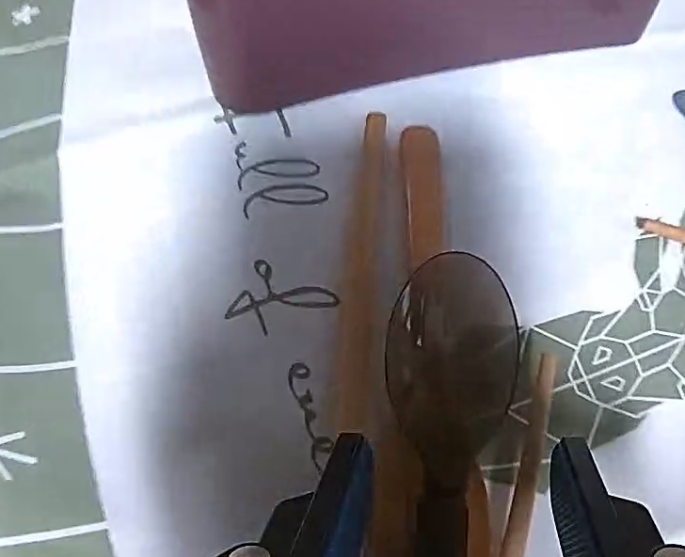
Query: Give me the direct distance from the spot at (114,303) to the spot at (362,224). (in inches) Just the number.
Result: 3.1
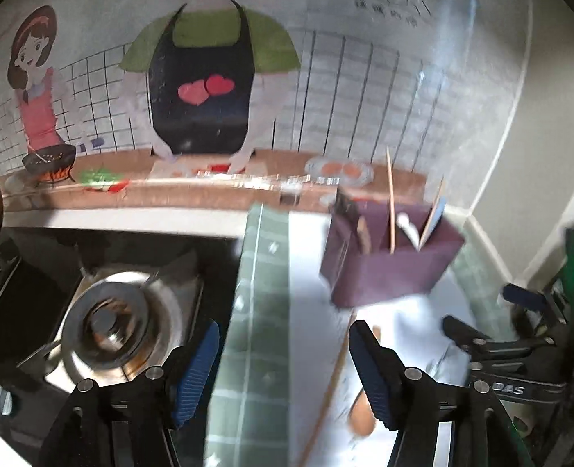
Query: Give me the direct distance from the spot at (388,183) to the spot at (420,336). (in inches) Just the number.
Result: 10.3
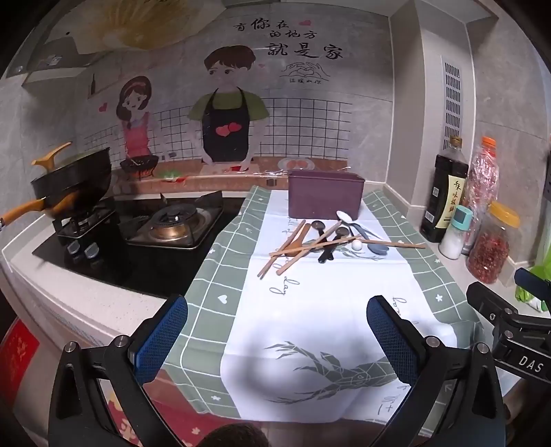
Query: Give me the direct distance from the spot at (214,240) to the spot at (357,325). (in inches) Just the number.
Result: 11.4
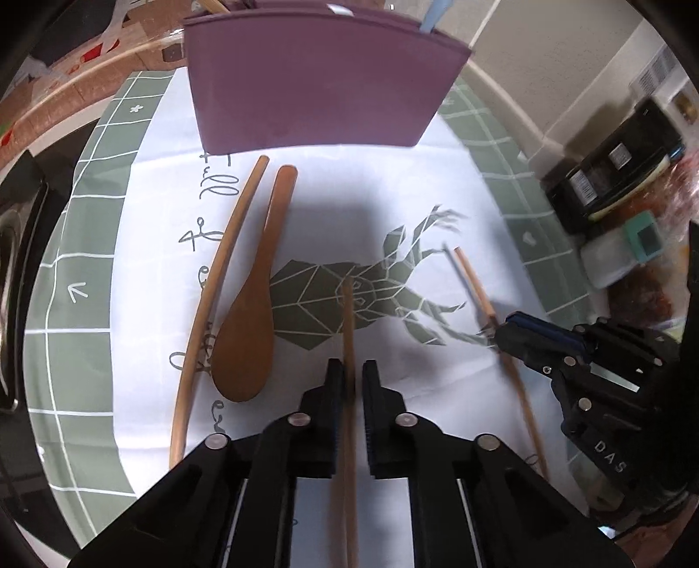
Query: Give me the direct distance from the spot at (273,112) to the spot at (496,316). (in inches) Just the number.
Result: 8.0
